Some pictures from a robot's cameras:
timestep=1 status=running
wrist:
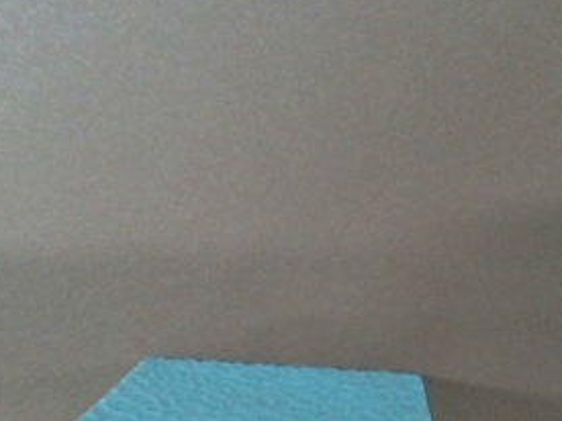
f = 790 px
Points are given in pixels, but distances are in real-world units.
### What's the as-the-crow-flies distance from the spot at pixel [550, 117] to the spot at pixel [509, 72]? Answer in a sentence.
The actual distance between the spot at pixel [550, 117] and the spot at pixel [509, 72] is close to 0.4 inches.

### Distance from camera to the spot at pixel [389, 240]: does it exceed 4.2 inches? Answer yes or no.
Yes.

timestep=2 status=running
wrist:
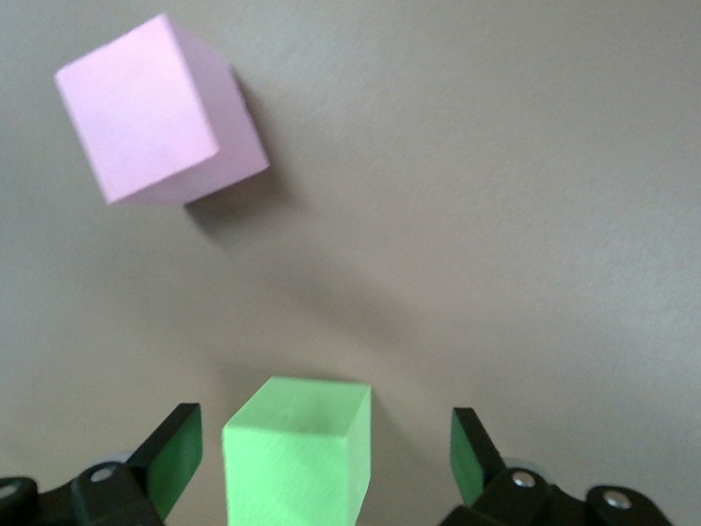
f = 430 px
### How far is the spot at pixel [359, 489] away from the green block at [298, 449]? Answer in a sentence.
The segment joining the spot at pixel [359, 489] and the green block at [298, 449] has a length of 2.0 inches.

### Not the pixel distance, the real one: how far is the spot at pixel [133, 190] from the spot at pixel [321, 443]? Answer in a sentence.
The direct distance between the spot at pixel [133, 190] and the spot at pixel [321, 443] works out to 5.6 inches.

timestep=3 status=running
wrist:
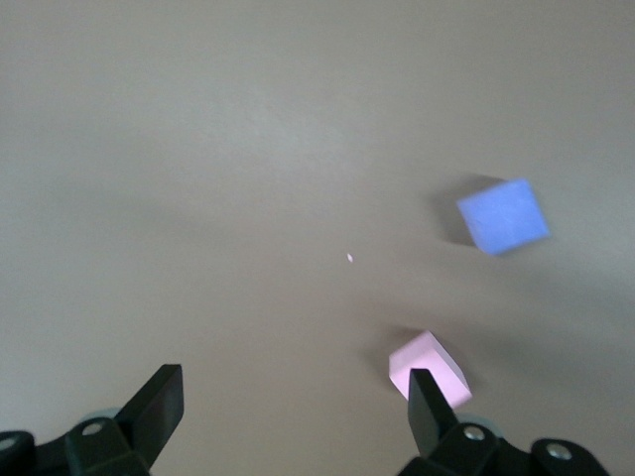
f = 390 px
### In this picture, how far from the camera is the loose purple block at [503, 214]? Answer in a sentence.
From where the picture was taken, the loose purple block at [503, 214] is about 14.8 inches away.

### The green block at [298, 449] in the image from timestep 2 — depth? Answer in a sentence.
In camera coordinates, the green block at [298, 449] in the image from timestep 2 has a depth of 7.6 inches.

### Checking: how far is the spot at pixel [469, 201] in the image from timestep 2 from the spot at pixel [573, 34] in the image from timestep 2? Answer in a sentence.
distance from the spot at pixel [469, 201] in the image from timestep 2 to the spot at pixel [573, 34] in the image from timestep 2 is roughly 3.6 inches

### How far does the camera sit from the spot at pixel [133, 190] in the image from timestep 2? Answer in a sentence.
The range from the camera to the spot at pixel [133, 190] in the image from timestep 2 is 7.4 inches.

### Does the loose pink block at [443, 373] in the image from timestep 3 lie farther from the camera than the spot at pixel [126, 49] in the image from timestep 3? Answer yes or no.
No.

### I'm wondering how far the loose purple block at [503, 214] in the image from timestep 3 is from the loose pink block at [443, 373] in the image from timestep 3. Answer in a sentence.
The loose pink block at [443, 373] in the image from timestep 3 and the loose purple block at [503, 214] in the image from timestep 3 sit about 7.0 inches from each other.

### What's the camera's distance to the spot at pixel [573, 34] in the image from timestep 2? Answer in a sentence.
The distance between the camera and the spot at pixel [573, 34] in the image from timestep 2 comes out to 7.9 inches.

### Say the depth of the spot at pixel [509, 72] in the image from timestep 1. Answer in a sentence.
Seen from the camera, the spot at pixel [509, 72] in the image from timestep 1 lies at a depth of 5.9 inches.

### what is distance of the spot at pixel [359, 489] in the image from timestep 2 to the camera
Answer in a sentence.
The spot at pixel [359, 489] in the image from timestep 2 lies at roughly 8.7 inches from the camera.

